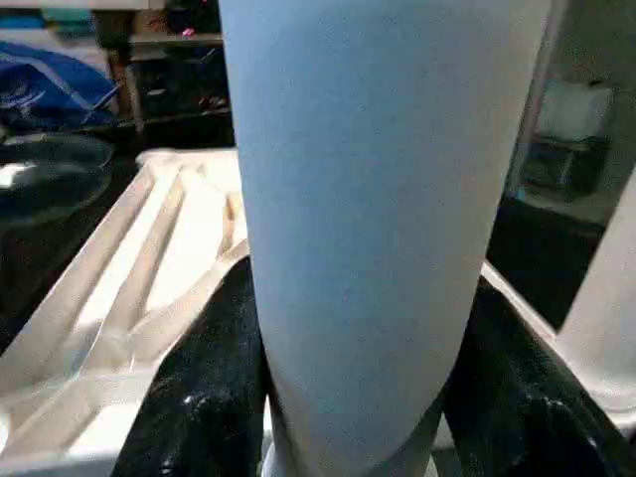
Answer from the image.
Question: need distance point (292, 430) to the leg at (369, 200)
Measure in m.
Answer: Going straight from point (292, 430) to the leg at (369, 200) covers 0.050 m.

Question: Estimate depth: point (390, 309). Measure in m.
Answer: The picture puts point (390, 309) at a depth of 0.056 m.

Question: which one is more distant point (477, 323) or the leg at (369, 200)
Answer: As for point (477, 323) and the leg at (369, 200), the farther away is point (477, 323).

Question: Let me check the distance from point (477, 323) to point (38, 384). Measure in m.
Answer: A string stretched from point (477, 323) to point (38, 384) would measure 0.268 m.

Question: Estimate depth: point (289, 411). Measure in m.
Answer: The camera sees point (289, 411) at a depth of 0.072 m.

